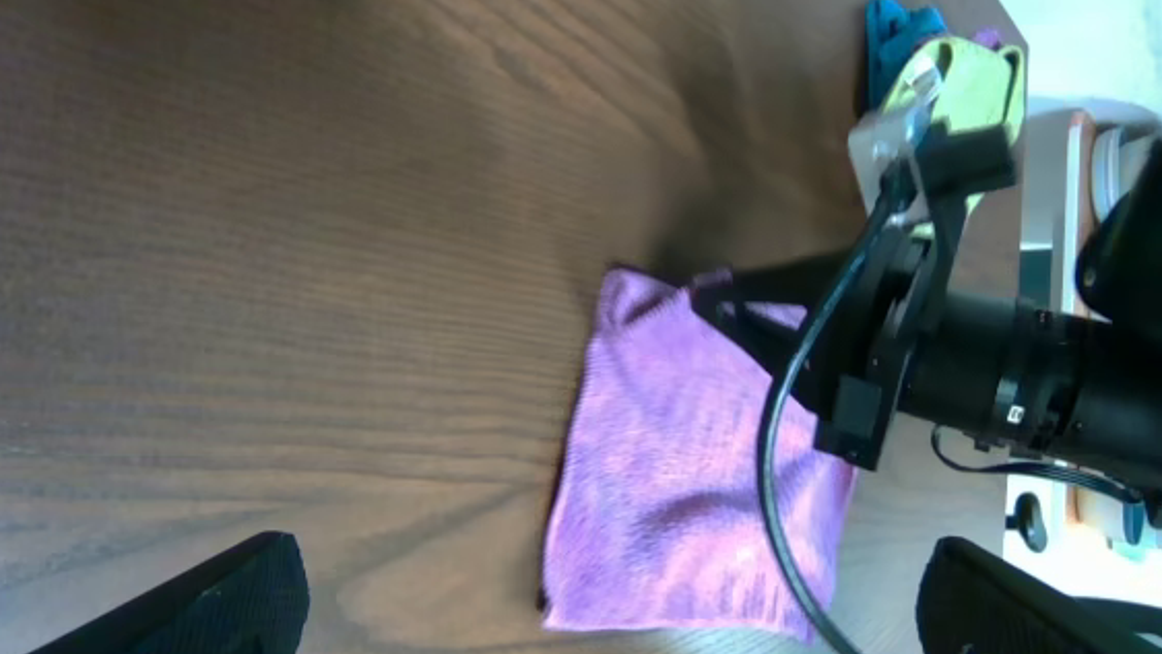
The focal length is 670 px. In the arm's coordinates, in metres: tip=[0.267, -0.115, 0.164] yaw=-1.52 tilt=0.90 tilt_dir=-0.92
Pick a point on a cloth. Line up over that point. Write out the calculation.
Cloth: pixel (657, 547)
Going straight down, the gripper lands at: (213, 433)
Error right in the image: about 0.219 m
Error up in the image: about -0.084 m
Image right, in the arm's axes = (cos(yaw), sin(yaw)) = (cos(-1.52), sin(-1.52)) = (0.051, -0.999)
Image up, in the arm's axes = (-sin(yaw), cos(yaw)) = (0.999, 0.051)
Move = error right * image right + error up * image up = 0.219 * (0.051, -0.999) + (-0.084) * (0.999, 0.051) = (-0.073, -0.223) m
New position = tip + move = (0.267, -0.115) + (-0.073, -0.223) = (0.194, -0.338) m
Length of the move = sqrt((-0.073)^2 + (-0.223)^2) = 0.235 m
Already lined up (within 0.02 m)? 0.235 >= 0.02, so no
